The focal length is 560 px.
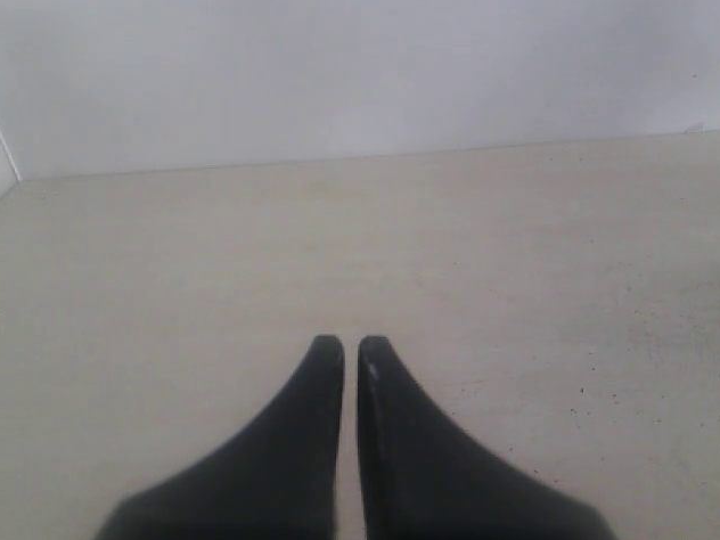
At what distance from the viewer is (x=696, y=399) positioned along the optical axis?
13.18 inches

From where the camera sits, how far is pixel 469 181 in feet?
1.980

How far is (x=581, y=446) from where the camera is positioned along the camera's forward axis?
0.316 m

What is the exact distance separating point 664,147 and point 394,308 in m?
0.406

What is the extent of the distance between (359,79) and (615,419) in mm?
450

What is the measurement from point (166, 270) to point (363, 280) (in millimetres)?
182

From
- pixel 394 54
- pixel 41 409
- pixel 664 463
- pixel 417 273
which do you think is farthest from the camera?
pixel 394 54

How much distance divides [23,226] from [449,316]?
47.7 centimetres

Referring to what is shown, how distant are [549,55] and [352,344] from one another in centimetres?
41.1

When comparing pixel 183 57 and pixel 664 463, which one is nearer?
pixel 664 463

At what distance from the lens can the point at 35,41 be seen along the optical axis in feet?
1.998

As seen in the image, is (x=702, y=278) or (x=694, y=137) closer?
(x=702, y=278)

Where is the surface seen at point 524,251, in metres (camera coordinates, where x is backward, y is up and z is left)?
(-0.481, 0.016, -0.141)

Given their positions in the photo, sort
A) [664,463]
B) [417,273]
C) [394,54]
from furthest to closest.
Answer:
[394,54], [417,273], [664,463]

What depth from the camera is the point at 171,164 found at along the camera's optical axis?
69.6 cm

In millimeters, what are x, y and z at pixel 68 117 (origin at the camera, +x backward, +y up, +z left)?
(-662, 180, 344)

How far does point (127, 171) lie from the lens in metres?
0.700

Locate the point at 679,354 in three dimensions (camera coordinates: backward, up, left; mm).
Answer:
(-365, -54, -204)

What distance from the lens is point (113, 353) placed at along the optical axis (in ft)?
1.371

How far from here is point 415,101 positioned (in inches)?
25.31

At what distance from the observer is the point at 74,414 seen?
371mm

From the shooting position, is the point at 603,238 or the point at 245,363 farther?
the point at 603,238

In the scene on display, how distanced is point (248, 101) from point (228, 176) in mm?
91
